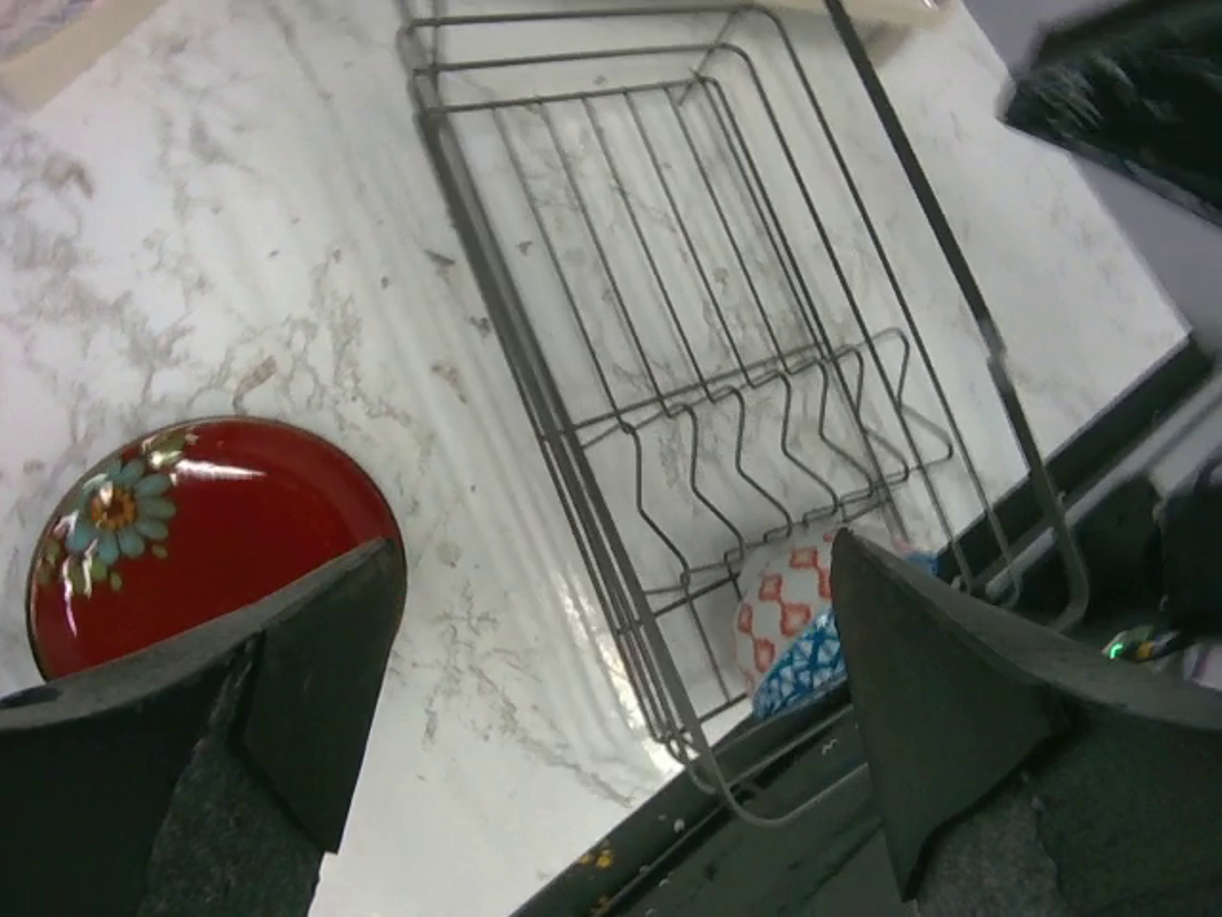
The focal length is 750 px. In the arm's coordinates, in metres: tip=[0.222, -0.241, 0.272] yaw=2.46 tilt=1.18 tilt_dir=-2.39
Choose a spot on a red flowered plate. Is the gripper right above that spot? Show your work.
Red flowered plate: at (205, 514)
Where the gripper would land: (460, 627)
Gap right in the picture: about -0.125 m
Gap up in the picture: about 0.051 m
Picture right, in the arm's axes = (cos(yaw), sin(yaw)) = (cos(2.46), sin(2.46)) = (-0.777, 0.630)
Picture up, in the arm's axes = (-sin(yaw), cos(yaw)) = (-0.630, -0.777)
Move = gap right * picture right + gap up * picture up = -0.125 * (-0.777, 0.630) + 0.051 * (-0.630, -0.777) = (0.065, -0.118) m
Target = tip + move = (0.222, -0.241) + (0.065, -0.118) = (0.287, -0.359) m
Length of the move = sqrt(0.065^2 + (-0.118)^2) = 0.135 m
Lined up (within 0.02 m)? 0.135 >= 0.02, so no
